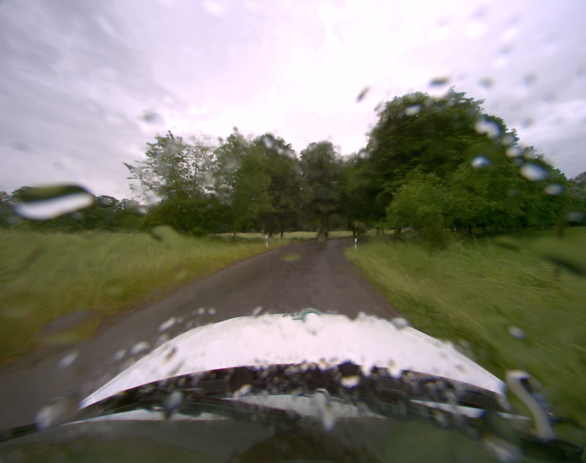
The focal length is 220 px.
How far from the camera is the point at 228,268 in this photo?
30.3 feet

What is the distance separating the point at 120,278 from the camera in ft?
16.9

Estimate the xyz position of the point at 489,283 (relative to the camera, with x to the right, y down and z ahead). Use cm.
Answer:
(342, 93, 390)

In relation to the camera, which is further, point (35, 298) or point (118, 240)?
point (118, 240)

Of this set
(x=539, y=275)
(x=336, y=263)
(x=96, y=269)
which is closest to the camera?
(x=539, y=275)

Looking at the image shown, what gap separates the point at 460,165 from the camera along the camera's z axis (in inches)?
388

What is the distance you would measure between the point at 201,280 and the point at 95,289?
289cm

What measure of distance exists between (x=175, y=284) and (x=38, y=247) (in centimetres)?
298

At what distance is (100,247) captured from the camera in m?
6.91

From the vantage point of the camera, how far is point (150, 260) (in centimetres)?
631

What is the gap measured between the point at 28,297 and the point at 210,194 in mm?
17801

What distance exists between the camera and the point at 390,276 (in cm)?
583

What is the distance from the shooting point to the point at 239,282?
655 centimetres

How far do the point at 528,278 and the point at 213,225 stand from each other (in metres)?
19.1

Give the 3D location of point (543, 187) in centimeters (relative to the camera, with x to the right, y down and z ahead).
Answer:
(3662, -633, 3259)

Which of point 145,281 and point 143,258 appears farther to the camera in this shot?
point 143,258

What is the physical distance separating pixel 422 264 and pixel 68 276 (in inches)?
359

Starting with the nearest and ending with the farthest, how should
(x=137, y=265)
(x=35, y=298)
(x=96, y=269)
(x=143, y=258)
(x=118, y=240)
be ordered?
(x=35, y=298)
(x=96, y=269)
(x=137, y=265)
(x=143, y=258)
(x=118, y=240)

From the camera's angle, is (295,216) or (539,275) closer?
(539,275)

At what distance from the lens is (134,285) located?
516 centimetres

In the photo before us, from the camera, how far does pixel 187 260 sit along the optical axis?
25.3 ft

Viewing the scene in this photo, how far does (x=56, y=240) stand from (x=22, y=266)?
188 centimetres

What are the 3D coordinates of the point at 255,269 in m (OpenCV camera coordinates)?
(-1.67, 1.55, 8.84)
